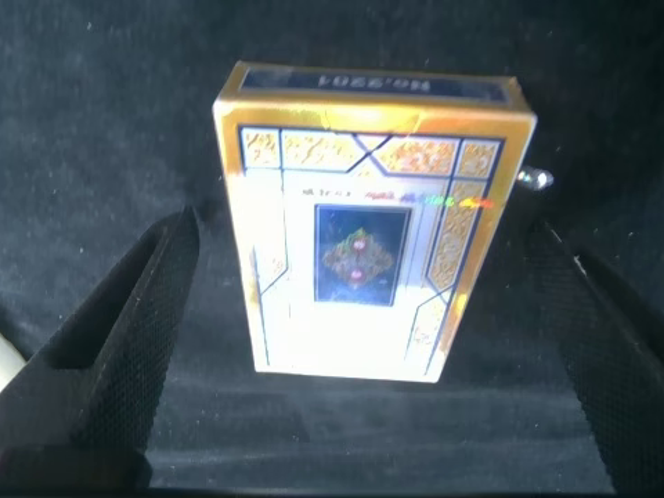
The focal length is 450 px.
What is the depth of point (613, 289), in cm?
9.5
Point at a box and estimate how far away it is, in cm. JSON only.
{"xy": [374, 154], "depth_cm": 9.2}
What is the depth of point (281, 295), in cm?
12.5
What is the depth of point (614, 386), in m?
0.086
